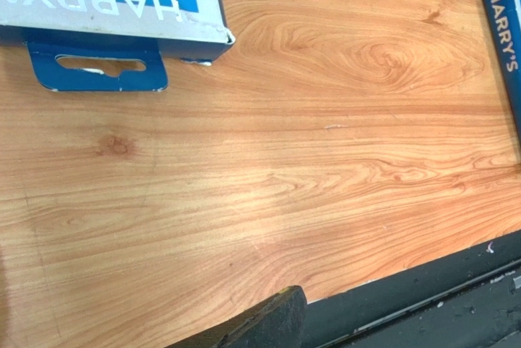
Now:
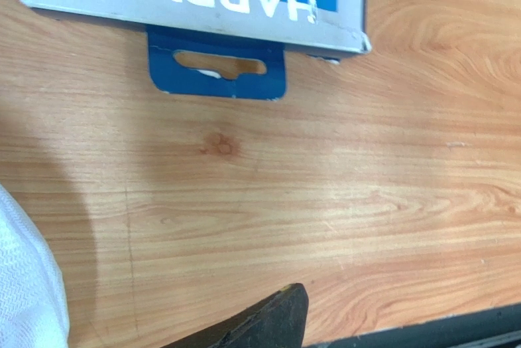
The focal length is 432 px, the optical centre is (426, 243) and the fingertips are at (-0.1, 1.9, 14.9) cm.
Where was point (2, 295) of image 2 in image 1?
out of view
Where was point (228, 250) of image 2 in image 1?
[141, 243]
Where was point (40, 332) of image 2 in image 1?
out of view
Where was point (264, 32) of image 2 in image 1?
[137, 30]
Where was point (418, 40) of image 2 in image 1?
[277, 43]
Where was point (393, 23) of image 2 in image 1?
[252, 31]
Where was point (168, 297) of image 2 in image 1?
[87, 297]
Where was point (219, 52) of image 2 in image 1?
[100, 55]
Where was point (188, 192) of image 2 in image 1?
[91, 192]
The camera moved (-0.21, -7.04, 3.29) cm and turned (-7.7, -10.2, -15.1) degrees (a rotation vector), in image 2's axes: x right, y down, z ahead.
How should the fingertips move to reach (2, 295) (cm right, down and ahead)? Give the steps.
Same point in image 1: out of view, so can't triangulate
Depth ≈ 14.6 cm
Right of the camera ≈ -14.5 cm
Down from the camera ≈ 1.8 cm
Offset = (right, down, depth) − fingertips = (-14.5, 1.8, 14.6) − (-0.1, 1.9, 14.9) = (-14.4, -0.1, -0.3) cm
Would closing now pinch that exact spot? no
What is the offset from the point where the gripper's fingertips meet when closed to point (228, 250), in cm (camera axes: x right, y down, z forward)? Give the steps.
Same point in image 1: (141, 243)
Lens distortion: small
Corrected for the turn = (141, 243) rotated by (7.7, 10.2, 15.1) degrees = (252, 128)
Shift in y = 128 − 250 = -122 px
Pixels from centre = 128 − 243 = -115 px
Depth = (focal length × move down − pixels from centre × move ahead) / shift = (432 × (-7.04) − (-115) × 3.29) / (-122) = (-3041.28 − (-378.35)) / (-122) = -2662.93 / (-122) = 21.8 cm
Right of the camera = (x − centre x) × depth / focal length = (228 − 426) × 21.8 / 432 = -10.0 cm
Down from the camera = (y − centre y) × depth / focal length = (250 − 243) × 21.8 / 432 = 0.4 cm
Offset = (right, down, depth) − fingertips = (-10.0, 0.4, 21.8) − (-0.1, 1.9, 14.9) = (-9.9, -1.5, 6.9) cm
Would closing now pinch that exact spot? no
